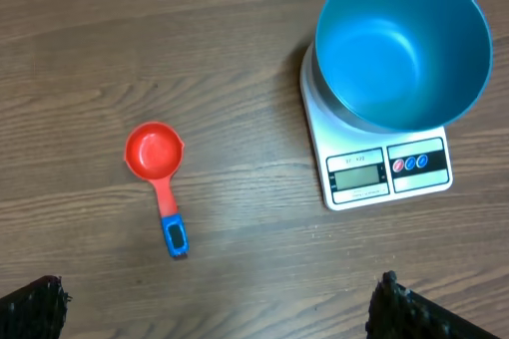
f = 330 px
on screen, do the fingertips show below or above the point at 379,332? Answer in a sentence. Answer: The fingertips appear above the point at 379,332 in the frame.
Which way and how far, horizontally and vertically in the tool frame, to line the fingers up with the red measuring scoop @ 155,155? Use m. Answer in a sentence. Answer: To line the gripper up with the red measuring scoop @ 155,155 in its own frame, it should move 0.079 meters to the left and 0.070 meters down.
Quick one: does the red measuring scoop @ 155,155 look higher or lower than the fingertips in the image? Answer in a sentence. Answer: In the image, the red measuring scoop @ 155,155 appears higher than the fingertips.
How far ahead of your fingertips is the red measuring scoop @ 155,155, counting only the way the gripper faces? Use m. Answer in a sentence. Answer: To be level with the red measuring scoop @ 155,155, the gripper must still advance 0.285 meters.
